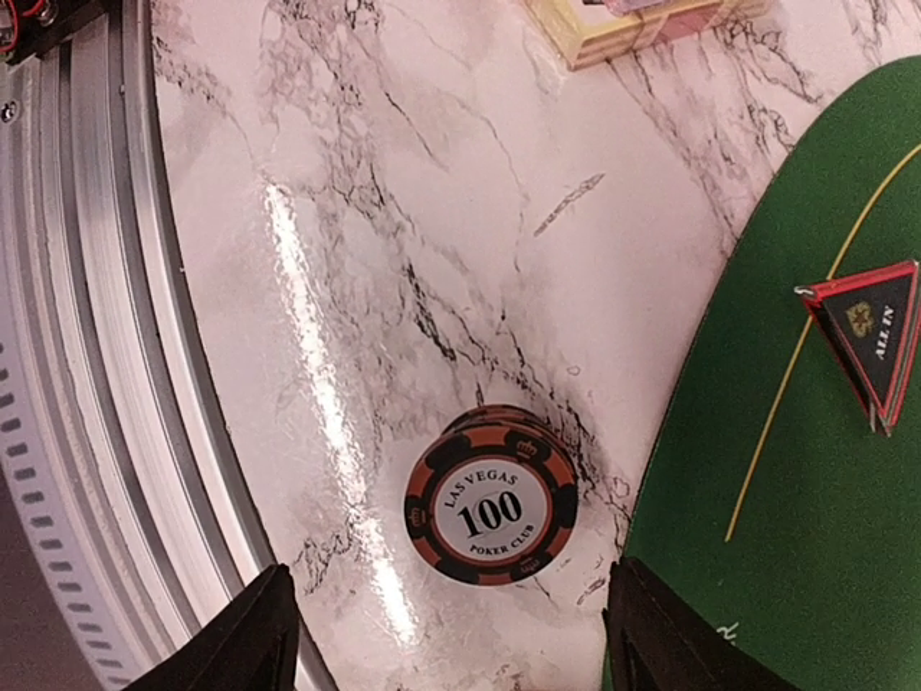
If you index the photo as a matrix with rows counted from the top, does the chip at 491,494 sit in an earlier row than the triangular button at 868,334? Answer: no
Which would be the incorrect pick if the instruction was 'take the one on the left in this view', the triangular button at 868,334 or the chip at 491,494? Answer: the triangular button
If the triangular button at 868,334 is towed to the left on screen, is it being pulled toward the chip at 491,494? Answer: yes
